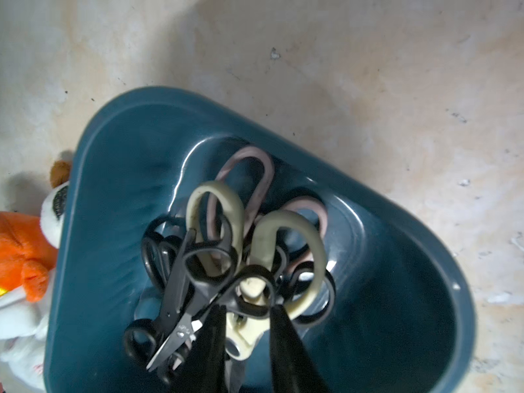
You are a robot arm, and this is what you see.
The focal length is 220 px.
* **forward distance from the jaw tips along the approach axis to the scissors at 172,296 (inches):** 1.3
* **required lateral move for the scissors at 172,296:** left
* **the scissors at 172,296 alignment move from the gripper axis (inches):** 1.7 left / 1.0 down
